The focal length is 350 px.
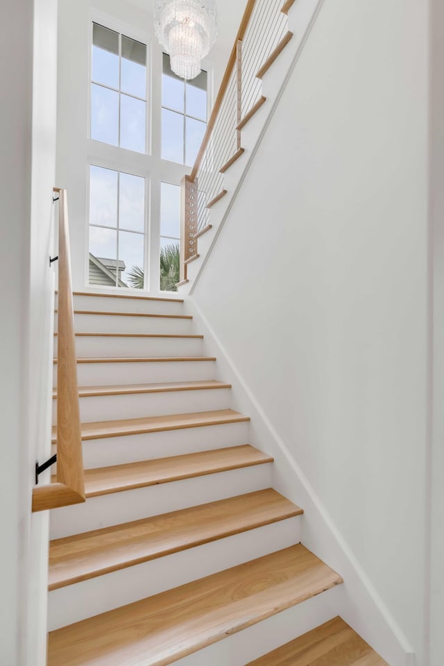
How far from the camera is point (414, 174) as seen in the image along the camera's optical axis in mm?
1148

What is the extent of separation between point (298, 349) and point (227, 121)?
2.55 m

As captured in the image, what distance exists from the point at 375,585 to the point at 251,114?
93.5 inches

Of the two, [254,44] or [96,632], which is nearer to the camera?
[96,632]

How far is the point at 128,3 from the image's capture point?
154 inches

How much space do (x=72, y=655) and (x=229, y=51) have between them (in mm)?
5843

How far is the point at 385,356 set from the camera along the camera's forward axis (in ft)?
4.09

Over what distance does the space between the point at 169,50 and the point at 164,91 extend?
5.83 ft

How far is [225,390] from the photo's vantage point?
7.54 ft

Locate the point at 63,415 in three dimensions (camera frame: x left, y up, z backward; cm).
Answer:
(33, -17, -72)

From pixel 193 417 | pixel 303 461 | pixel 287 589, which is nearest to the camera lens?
pixel 287 589

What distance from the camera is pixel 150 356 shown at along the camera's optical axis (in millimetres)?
2535

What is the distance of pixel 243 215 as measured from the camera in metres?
2.23

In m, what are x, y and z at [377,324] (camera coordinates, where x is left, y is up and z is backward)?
(-0.57, 0.03, -1.28)

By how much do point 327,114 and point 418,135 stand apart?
0.52 m

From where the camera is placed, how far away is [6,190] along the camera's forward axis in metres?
0.50

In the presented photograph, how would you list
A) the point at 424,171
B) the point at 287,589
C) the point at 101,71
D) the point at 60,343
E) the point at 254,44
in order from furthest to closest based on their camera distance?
the point at 101,71, the point at 254,44, the point at 287,589, the point at 424,171, the point at 60,343

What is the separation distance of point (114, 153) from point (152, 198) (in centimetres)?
60

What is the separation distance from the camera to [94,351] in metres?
2.35

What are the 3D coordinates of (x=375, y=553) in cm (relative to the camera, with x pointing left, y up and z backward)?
(-56, -81, -128)

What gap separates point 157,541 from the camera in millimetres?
1368

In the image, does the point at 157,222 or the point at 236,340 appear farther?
the point at 157,222

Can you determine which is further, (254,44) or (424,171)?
(254,44)
